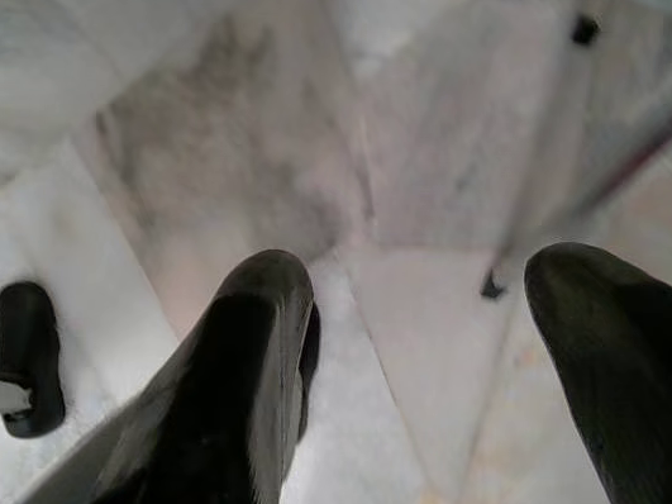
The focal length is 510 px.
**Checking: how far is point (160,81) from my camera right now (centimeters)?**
61.4 cm from the camera.

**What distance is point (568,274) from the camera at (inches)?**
Close to 3.5 in.

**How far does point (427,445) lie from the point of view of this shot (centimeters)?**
It's about 65.2 cm away.

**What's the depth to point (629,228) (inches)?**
The camera is 24.7 in from point (629,228).

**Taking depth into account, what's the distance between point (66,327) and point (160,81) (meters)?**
Close to 0.323 m.

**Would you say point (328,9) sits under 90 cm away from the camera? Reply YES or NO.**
YES.

